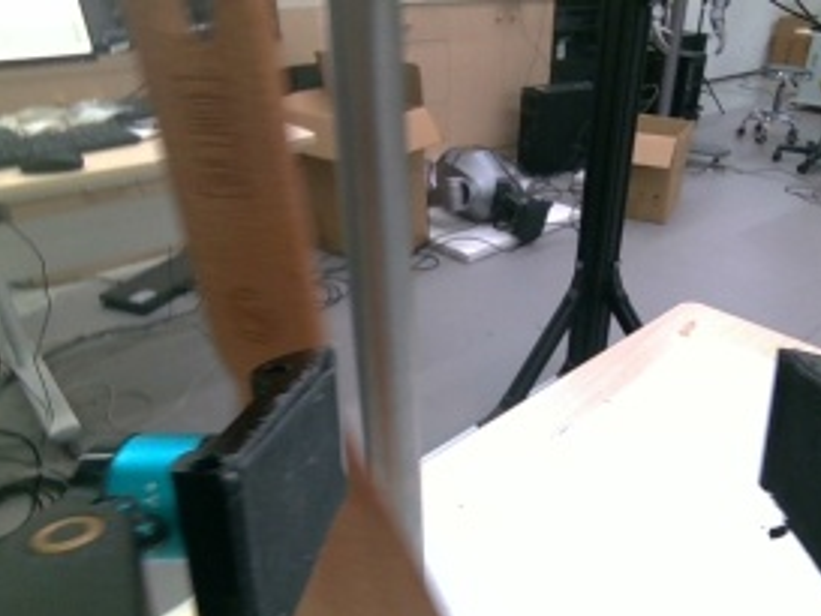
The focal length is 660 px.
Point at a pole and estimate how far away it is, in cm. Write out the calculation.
Position in the image: (371, 226)
Endpoints: (351, 285), (411, 282)
Span in the image = √((411 − 351)² + (285 − 282)²) = 60 px
Physical span ≈ 1.8 cm
Depth = focal length × physical span ÷ span in the image = 660 × 1.8 ÷ 60 = 19.8 cm
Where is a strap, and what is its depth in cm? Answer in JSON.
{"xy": [215, 193], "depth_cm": 11.3}
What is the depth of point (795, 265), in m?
2.523
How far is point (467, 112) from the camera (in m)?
3.167
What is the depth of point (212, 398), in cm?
168.3
